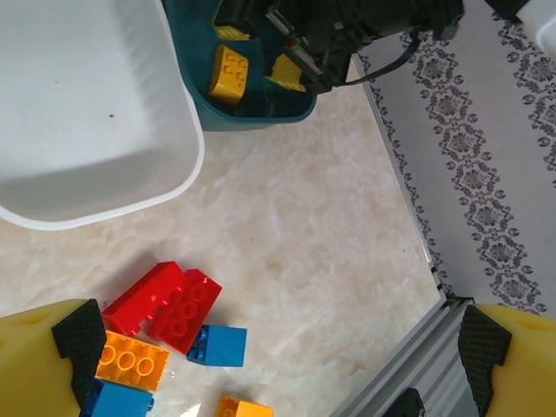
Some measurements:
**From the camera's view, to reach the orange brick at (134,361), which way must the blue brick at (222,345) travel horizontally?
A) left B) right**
A

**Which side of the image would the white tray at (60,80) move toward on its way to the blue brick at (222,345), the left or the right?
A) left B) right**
B

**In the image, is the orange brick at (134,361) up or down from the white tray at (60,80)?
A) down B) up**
A

